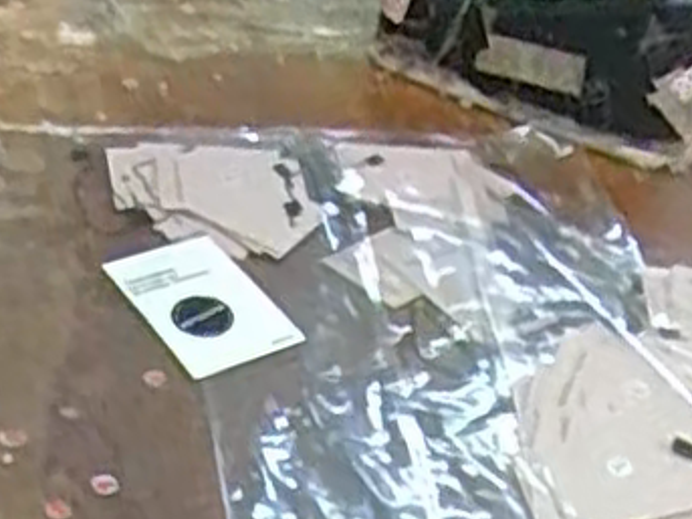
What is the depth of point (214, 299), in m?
0.631
